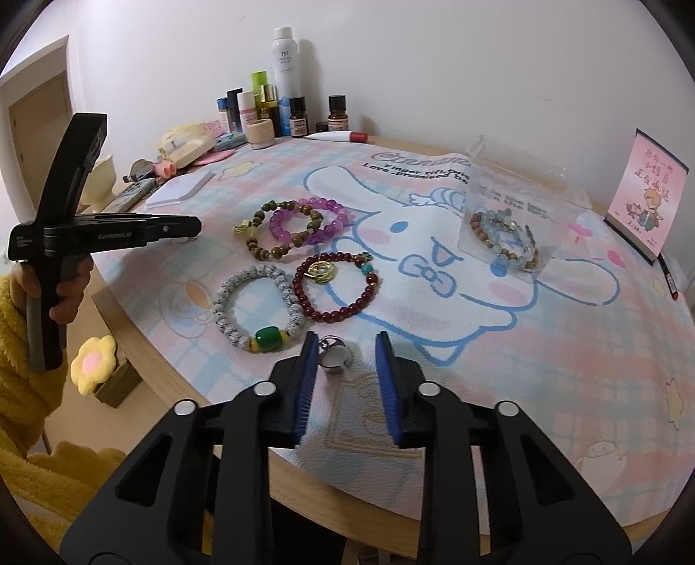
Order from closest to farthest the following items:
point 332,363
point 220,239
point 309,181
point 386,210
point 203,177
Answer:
point 332,363
point 220,239
point 386,210
point 309,181
point 203,177

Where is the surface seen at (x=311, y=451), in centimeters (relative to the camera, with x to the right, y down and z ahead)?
(-1.5, 7.9, 10.0)

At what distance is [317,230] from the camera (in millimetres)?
208

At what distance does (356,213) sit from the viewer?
0.24 meters

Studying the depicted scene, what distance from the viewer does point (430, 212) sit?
22.7cm

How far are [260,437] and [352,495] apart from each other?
0.209 ft

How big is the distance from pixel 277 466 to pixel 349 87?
55.8cm

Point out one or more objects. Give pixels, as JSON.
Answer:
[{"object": "ring", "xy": [333, 357]}]

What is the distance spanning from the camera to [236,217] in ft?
0.81

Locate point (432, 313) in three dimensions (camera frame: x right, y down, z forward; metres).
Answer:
(0.052, 0.023, 0.154)

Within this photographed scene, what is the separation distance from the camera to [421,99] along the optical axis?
38.4 cm

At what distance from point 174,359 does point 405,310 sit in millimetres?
147

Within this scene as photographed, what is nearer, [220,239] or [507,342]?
[507,342]

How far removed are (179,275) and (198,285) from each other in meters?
0.03

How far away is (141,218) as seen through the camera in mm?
159

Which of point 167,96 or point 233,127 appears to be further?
point 167,96

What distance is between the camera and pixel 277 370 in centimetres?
9.0

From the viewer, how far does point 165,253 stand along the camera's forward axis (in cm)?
21.1
